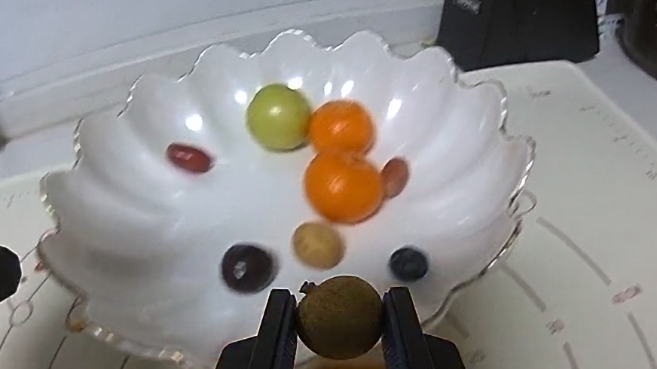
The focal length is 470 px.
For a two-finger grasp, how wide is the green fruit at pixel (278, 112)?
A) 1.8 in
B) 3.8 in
A) 1.8 in

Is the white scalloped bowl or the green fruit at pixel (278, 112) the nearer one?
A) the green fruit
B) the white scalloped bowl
B) the white scalloped bowl

